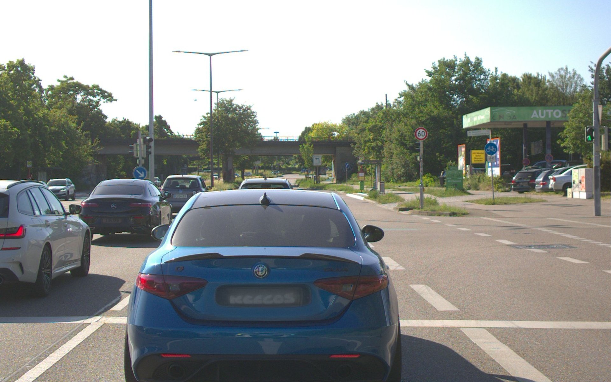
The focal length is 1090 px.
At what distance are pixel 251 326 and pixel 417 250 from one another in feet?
52.9

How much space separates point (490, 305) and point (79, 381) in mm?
6243

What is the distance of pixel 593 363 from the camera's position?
29.8 ft

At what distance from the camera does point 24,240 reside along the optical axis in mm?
12373

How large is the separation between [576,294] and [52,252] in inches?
264

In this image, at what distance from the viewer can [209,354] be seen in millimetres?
6370

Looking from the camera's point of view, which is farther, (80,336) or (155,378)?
(80,336)

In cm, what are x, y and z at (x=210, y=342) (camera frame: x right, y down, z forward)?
(-55, 91, 640)

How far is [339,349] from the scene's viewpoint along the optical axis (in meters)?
6.41

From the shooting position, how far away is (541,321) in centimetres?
1162

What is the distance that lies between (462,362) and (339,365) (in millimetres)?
2978

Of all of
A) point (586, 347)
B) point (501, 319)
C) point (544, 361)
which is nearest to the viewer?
point (544, 361)

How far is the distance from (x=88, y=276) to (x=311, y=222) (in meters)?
9.21

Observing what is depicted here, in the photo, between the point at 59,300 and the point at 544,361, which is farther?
the point at 59,300

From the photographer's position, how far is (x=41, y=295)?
1282 cm

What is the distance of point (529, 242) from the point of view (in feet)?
84.0

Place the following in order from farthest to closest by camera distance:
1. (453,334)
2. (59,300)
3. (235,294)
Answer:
(59,300) > (453,334) > (235,294)

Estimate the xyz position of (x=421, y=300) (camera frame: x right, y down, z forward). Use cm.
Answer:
(146, 139, 1349)

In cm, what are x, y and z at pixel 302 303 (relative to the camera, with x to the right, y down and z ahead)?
(-1, 69, 653)

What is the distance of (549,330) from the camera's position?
11049 mm

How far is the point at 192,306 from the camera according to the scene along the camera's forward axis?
650cm

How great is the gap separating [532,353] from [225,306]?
4.00m

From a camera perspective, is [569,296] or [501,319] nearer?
[501,319]
